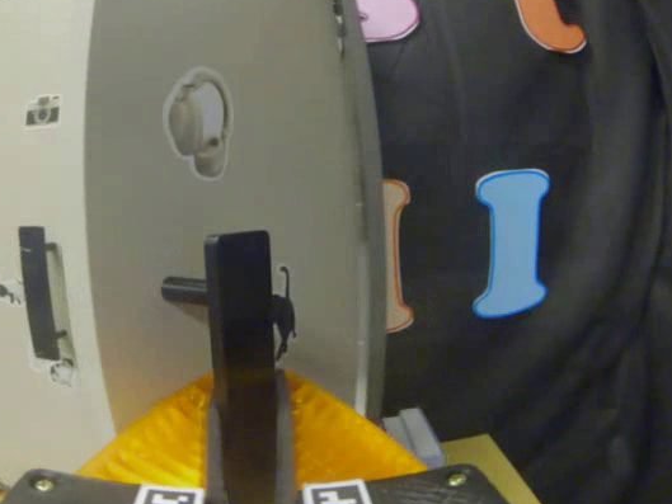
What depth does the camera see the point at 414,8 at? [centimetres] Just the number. 44.4
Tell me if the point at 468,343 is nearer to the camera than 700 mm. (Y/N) Y
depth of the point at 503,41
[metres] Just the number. 0.444
